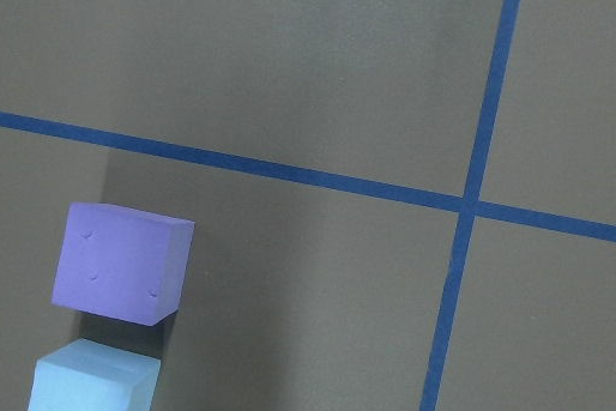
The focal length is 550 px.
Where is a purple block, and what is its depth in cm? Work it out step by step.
Position in the image: (122, 255)
Edge pixels: (61, 251), (183, 275)
Size in pixels = sqrt((183 - 61)^2 + (275 - 251)^2) = 124 px
Physical size ≈ 7.6 cm
Depth = focal length * physical size / size in pixels = 550 * 7.6 / 124 = 33.7 cm
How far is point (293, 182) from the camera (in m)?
0.366
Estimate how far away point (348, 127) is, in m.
0.362
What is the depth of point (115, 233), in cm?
31.6
